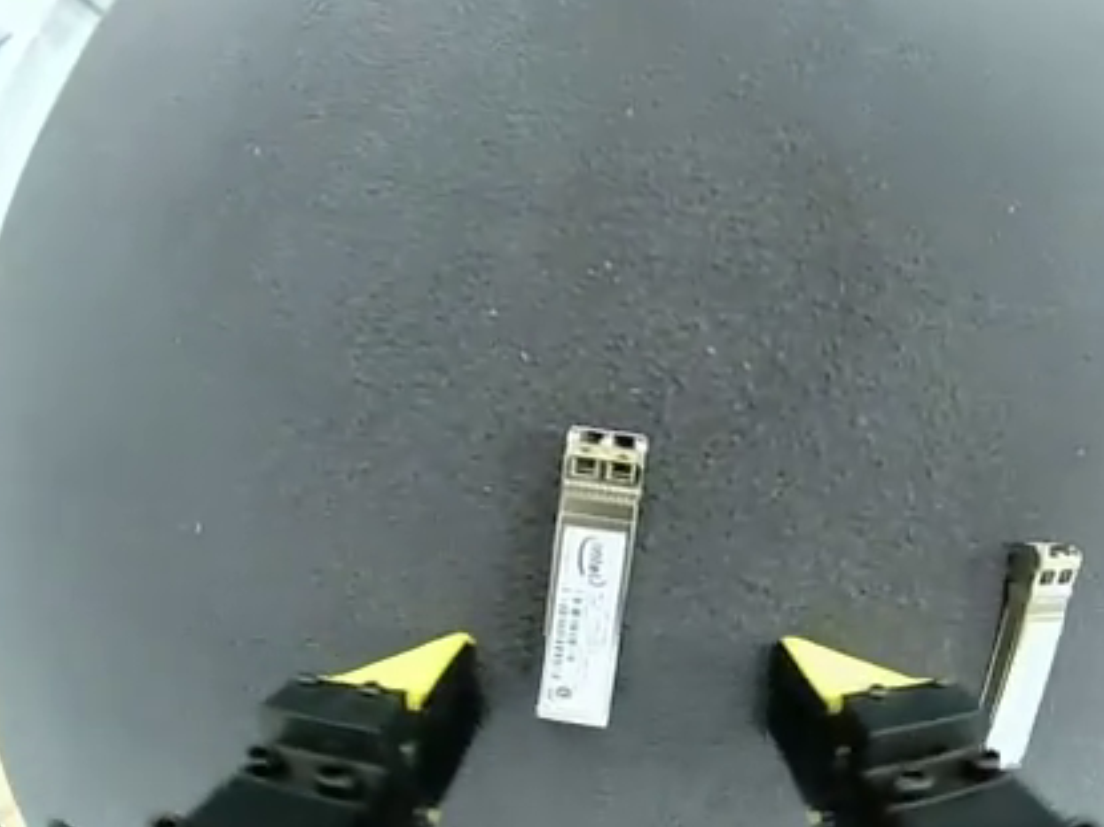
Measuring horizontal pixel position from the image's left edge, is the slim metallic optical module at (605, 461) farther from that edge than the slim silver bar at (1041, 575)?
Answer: No.
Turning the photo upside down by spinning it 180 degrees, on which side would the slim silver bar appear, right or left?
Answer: Left.
